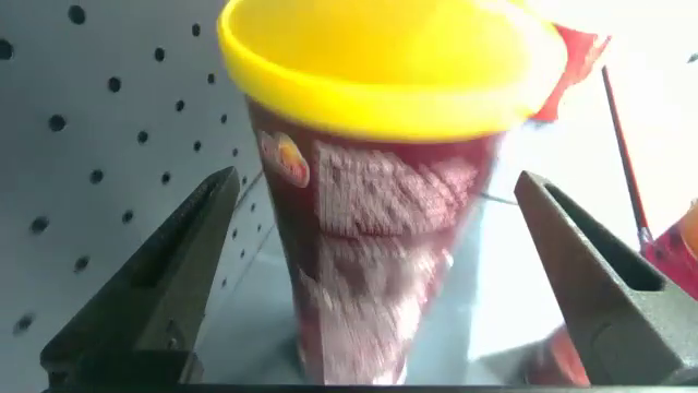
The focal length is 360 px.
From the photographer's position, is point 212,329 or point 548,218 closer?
point 548,218

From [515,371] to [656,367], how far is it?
174 millimetres

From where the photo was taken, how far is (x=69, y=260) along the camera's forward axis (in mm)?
128

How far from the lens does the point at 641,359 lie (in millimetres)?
70

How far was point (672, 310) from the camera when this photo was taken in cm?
7.1

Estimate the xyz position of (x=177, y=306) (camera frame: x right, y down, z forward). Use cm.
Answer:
(-3.9, 2.4, 8.1)

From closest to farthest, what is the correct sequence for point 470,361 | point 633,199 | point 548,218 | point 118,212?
point 548,218 → point 118,212 → point 470,361 → point 633,199

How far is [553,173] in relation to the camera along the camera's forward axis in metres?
0.345

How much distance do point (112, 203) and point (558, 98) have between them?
42.0 centimetres

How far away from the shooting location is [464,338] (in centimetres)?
23.1

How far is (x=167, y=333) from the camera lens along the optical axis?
7.6 cm

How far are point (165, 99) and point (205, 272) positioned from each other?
96mm

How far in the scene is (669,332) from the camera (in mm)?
66

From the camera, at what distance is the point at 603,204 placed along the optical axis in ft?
1.034

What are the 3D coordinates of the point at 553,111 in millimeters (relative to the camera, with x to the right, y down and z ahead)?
(230, -100, 398)

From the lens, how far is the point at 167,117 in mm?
159

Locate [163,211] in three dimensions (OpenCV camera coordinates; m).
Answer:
(-0.087, 0.005, 0.167)

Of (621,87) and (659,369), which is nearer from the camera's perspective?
(659,369)

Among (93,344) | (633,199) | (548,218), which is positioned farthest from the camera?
(633,199)

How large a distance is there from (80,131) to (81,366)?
0.094 m

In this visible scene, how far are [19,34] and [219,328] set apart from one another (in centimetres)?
18.1

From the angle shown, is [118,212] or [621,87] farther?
[621,87]

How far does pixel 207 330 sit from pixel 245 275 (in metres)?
0.045
